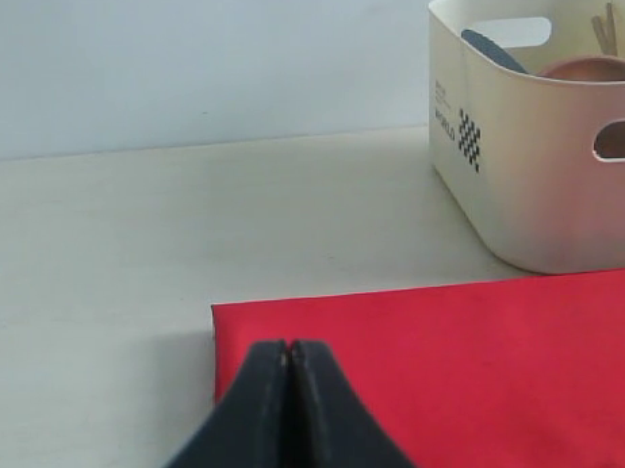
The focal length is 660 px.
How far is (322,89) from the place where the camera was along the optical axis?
671mm

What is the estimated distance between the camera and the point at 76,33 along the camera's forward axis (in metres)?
0.60

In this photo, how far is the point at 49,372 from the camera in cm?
39.8

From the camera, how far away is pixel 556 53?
0.64 meters

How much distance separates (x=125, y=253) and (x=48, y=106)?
0.22 metres

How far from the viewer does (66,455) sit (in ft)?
1.14

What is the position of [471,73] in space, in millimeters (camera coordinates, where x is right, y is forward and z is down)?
(111, 468, -112)

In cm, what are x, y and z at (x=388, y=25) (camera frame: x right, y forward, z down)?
(7.4, 64.6, -20.4)

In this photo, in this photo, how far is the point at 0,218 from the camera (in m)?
0.56

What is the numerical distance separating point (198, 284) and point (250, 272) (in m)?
0.04

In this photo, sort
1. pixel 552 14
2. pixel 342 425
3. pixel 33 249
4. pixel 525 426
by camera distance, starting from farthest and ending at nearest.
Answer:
1. pixel 552 14
2. pixel 33 249
3. pixel 525 426
4. pixel 342 425

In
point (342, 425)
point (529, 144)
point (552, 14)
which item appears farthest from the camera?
point (552, 14)

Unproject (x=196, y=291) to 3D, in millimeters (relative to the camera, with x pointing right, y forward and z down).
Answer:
(-81, 462, 40)

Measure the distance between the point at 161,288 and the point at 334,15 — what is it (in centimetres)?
32.4

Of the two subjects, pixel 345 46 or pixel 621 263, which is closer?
pixel 621 263

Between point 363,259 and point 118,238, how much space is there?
7.65 inches

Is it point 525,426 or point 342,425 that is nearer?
point 342,425

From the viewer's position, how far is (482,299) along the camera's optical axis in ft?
1.40

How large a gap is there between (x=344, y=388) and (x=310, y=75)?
591mm

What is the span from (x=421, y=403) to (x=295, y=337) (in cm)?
8.8

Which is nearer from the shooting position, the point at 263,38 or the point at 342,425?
the point at 342,425

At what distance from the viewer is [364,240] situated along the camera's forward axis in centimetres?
51.4

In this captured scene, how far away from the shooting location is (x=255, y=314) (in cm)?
42.8
